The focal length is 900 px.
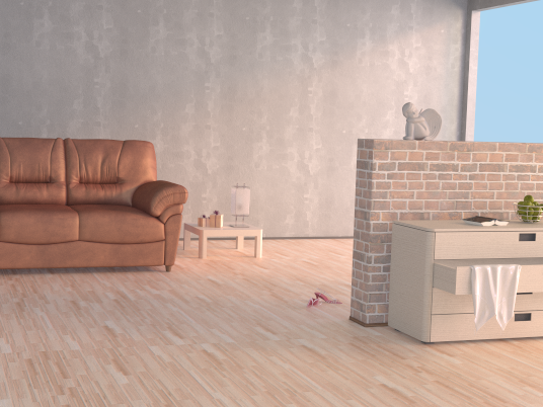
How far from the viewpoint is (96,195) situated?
6.99 m

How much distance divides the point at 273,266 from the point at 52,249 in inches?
69.7

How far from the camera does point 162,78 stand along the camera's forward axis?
8.27 metres

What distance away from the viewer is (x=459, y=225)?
491cm

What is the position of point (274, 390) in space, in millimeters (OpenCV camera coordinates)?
(9, 793, 3833)

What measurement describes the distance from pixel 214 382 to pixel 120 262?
2.77 meters

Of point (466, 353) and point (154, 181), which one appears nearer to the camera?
point (466, 353)

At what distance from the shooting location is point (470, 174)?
5269 mm

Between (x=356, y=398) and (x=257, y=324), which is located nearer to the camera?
(x=356, y=398)

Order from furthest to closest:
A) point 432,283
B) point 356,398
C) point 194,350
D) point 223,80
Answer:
point 223,80 → point 432,283 → point 194,350 → point 356,398

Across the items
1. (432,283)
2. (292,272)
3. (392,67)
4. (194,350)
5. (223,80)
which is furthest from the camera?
(392,67)

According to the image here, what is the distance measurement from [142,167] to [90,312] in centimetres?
224

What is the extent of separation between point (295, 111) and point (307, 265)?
2068mm

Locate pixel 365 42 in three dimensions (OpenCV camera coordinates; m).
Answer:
(0.93, -1.60, 8.97)

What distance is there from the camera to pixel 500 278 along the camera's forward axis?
4.61m

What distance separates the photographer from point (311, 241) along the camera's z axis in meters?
8.76

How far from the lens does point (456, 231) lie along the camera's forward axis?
4.74m

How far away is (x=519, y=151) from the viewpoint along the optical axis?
5370mm

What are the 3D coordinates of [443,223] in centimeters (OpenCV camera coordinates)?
(94, 11, 499)

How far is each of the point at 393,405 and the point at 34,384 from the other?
150 cm

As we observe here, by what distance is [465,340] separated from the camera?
489cm

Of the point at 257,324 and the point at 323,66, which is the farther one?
the point at 323,66

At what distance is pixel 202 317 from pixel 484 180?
182cm
